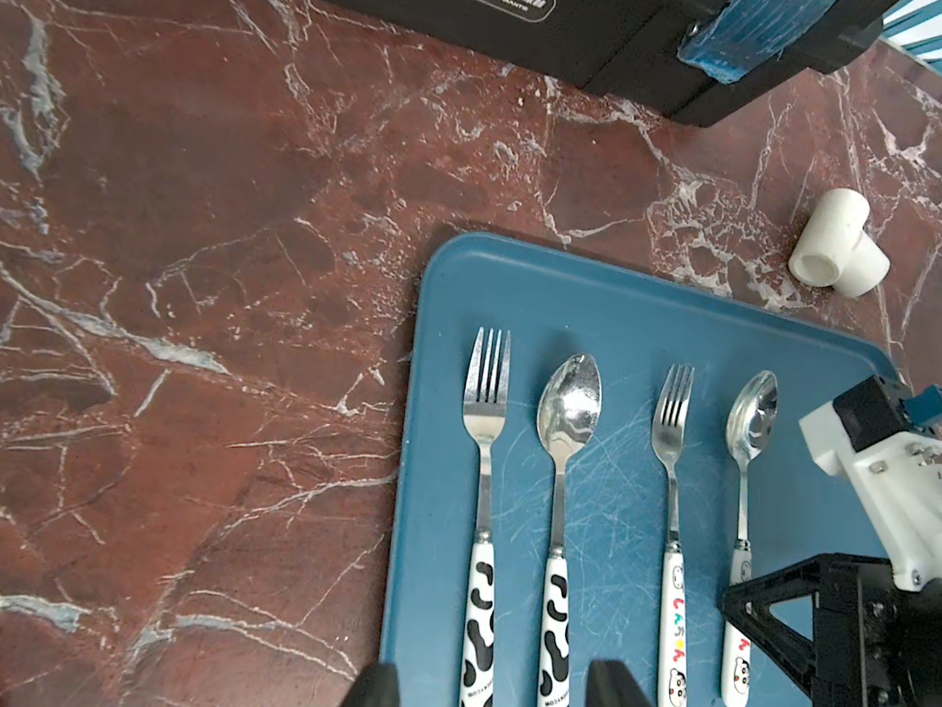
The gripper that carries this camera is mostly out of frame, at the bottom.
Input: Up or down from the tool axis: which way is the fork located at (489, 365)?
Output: For pointing at the fork located at (489, 365), the required vertical shift in the gripper's own frame is down.
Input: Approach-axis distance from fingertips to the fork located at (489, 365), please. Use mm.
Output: I'd say 200 millimetres.
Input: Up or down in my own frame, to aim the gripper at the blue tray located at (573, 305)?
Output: To aim directly at the blue tray located at (573, 305), the end effector must shift, in its own frame, down.
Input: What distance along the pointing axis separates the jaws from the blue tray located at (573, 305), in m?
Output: I'd say 0.246 metres.
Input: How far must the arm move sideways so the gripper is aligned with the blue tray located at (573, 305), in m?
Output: Roughly 0.048 metres to the right for the blue tray located at (573, 305).
